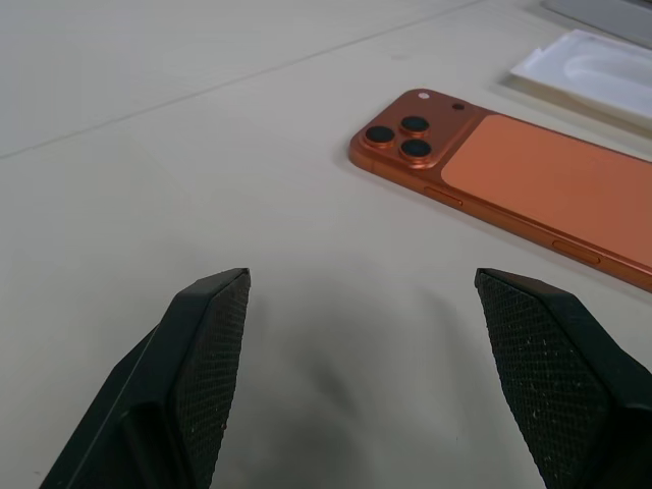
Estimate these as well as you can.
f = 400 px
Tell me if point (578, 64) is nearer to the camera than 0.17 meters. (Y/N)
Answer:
N
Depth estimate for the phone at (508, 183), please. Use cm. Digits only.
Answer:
16.8
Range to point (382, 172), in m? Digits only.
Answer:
0.185
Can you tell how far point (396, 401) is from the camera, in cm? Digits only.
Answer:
11.1
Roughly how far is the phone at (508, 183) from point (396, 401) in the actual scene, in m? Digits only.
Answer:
0.106
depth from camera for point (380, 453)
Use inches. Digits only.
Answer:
4.0
